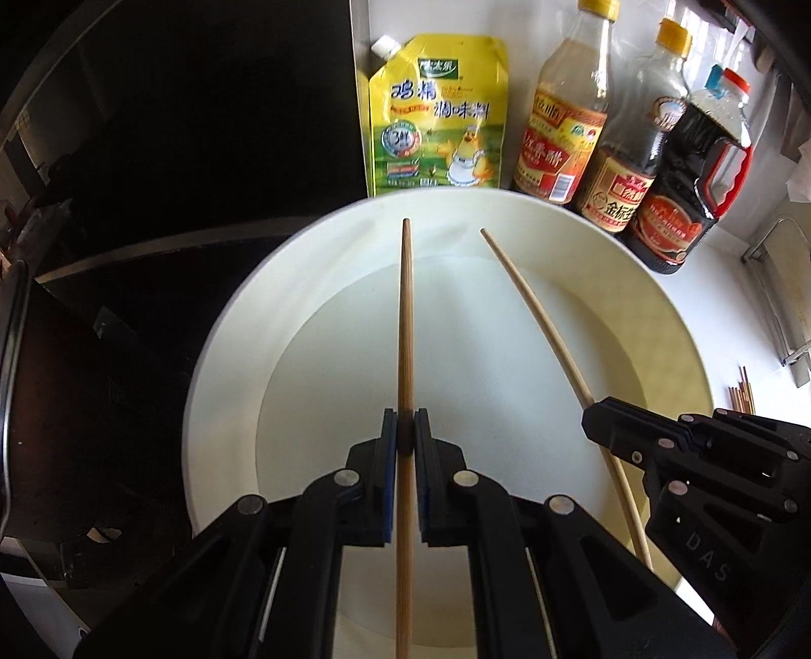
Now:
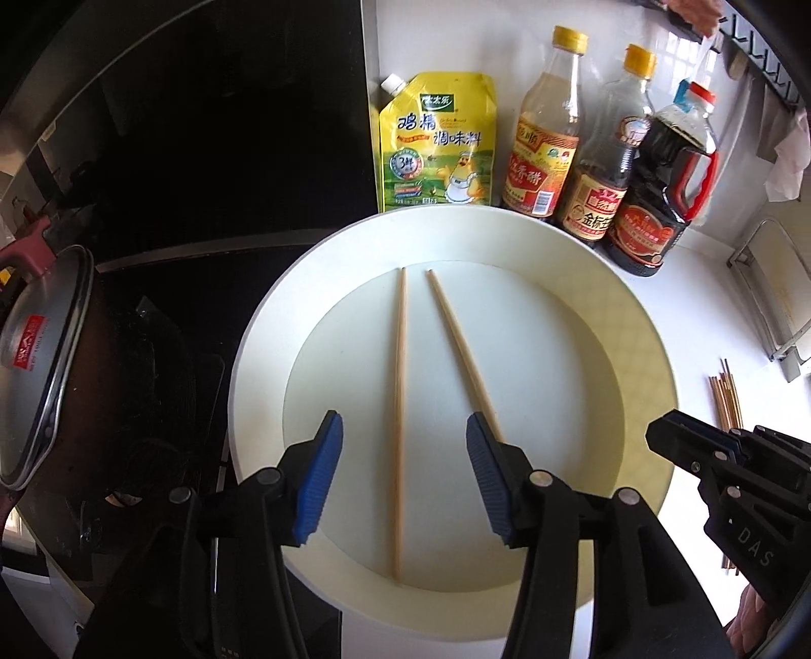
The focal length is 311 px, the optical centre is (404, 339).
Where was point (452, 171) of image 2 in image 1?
[456, 147]
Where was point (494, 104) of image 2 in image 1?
[506, 72]
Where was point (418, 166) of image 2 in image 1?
[415, 141]
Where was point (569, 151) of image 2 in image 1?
[596, 129]
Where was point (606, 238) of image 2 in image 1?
[627, 230]
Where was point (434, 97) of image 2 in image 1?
[434, 62]
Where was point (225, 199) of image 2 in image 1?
[194, 187]
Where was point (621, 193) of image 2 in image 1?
[649, 181]
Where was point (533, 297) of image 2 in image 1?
[553, 301]
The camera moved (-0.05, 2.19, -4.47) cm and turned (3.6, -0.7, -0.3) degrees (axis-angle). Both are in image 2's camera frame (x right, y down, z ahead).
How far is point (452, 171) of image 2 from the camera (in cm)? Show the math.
Match in image 1: (456, 147)
Lens distortion: too large to triangulate
Depth by eye: about 30.1 cm
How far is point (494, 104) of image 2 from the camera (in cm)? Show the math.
Match in image 1: (506, 72)
Lens distortion: too large to triangulate
Depth by eye: about 24.6 cm
